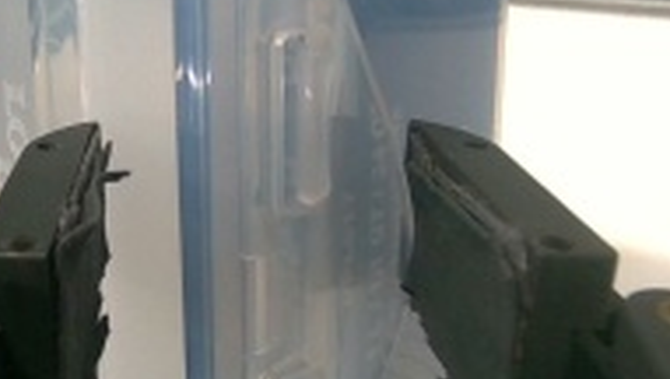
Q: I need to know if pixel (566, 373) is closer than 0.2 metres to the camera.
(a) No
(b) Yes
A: b
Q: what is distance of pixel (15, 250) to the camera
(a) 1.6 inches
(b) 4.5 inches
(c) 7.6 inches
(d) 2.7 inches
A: d
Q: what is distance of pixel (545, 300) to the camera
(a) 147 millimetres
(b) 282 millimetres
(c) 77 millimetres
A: c
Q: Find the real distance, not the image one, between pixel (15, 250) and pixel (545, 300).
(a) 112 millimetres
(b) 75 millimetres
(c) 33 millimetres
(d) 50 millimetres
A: d
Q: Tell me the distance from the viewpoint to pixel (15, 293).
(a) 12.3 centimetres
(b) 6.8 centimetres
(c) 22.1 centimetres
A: b
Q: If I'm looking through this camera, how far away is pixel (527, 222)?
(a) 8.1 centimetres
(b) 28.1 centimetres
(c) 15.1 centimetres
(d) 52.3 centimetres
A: a
